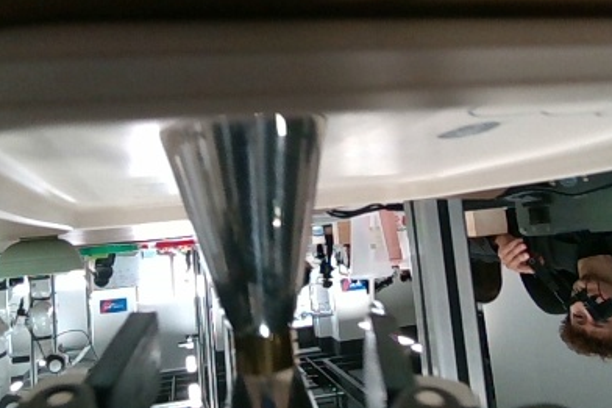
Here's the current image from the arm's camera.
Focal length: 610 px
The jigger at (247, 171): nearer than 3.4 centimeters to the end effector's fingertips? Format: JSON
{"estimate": false}

